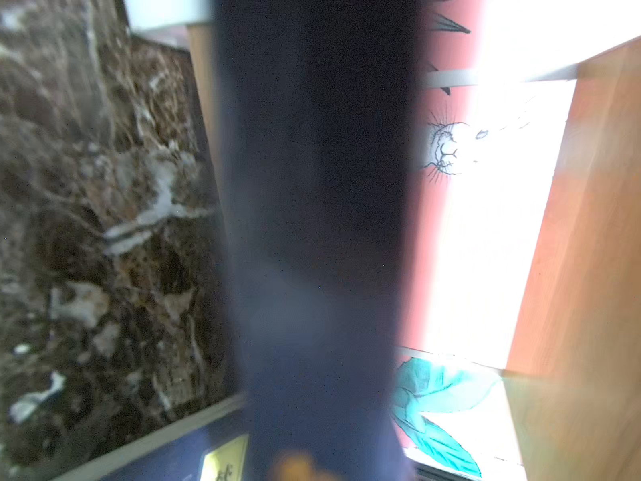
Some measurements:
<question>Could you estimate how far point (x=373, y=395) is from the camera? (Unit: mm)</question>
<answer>~105 mm</answer>
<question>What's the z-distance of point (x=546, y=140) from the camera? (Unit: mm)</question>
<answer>~334 mm</answer>
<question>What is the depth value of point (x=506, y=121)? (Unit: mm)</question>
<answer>~342 mm</answer>
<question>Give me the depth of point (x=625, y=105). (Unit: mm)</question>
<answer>~145 mm</answer>
